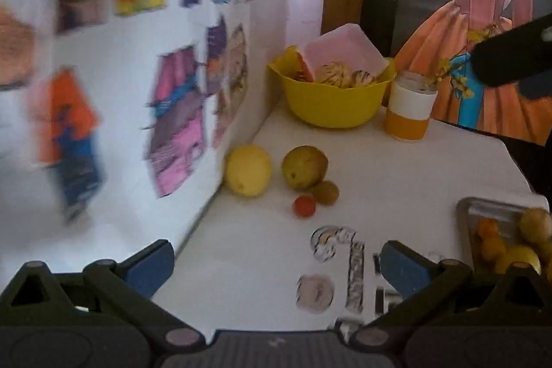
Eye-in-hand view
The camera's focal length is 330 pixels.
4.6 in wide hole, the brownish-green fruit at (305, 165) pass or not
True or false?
True
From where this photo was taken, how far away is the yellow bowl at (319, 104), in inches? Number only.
19.0
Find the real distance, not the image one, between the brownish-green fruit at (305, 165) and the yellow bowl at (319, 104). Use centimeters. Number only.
15.4
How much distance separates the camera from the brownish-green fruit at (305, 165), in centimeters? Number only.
36.3
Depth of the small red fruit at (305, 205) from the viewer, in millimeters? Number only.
346
